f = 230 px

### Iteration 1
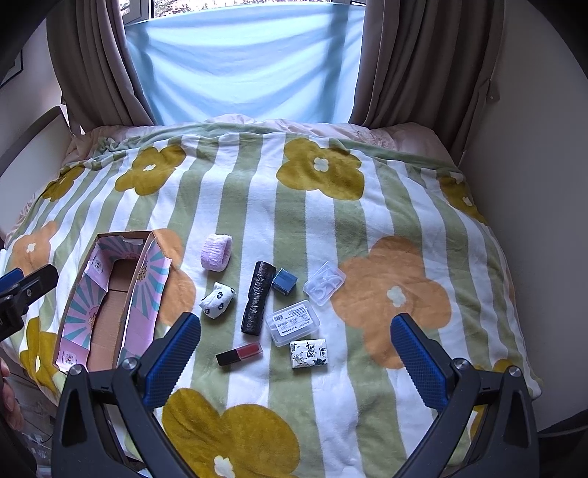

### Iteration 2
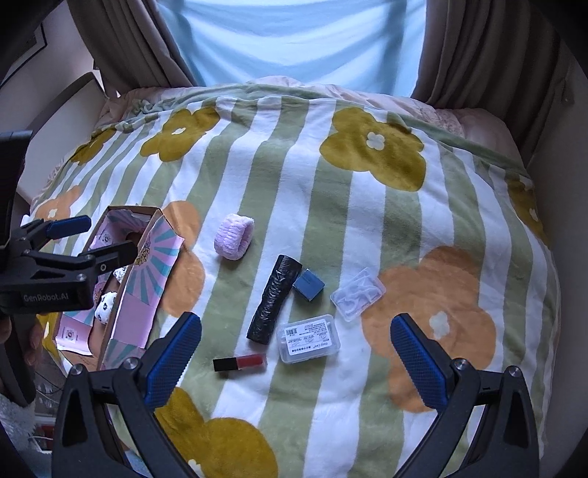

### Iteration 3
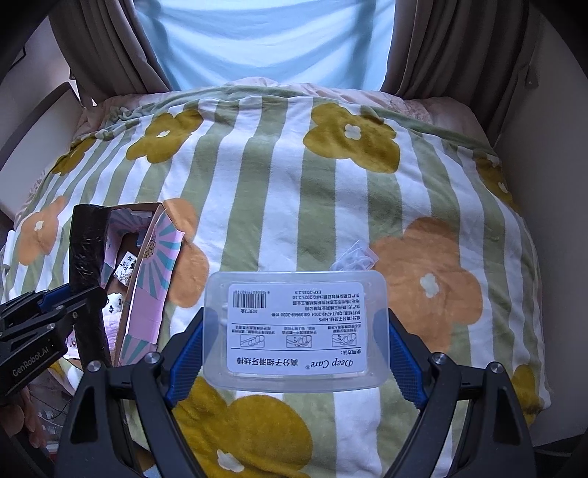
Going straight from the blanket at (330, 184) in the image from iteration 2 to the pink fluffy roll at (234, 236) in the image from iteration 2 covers 204 mm.
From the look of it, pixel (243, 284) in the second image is 376 mm from the camera.
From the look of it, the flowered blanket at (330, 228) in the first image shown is 505 mm from the camera.
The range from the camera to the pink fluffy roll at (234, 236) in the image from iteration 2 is 371 mm.
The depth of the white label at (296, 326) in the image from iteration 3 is 90 mm.
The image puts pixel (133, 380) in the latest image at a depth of 54 mm.
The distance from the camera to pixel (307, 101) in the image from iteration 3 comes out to 563 mm.
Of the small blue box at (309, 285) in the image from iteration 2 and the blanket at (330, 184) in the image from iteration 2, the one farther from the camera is the blanket.
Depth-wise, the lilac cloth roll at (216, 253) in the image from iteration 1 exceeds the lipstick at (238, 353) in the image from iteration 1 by 87 mm.
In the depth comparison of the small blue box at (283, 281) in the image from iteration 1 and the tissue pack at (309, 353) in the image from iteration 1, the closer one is the tissue pack.
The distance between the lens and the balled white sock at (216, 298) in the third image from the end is 390 mm.
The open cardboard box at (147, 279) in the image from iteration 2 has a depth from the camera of 323 mm.
